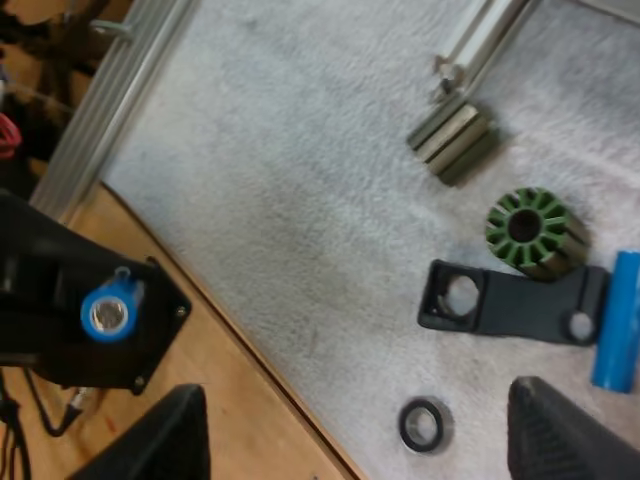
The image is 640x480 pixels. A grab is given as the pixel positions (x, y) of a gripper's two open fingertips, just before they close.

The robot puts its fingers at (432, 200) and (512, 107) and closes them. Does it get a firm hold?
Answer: Yes

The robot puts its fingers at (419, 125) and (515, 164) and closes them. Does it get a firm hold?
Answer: Yes

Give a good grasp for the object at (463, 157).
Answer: [[401, 188], [534, 102]]

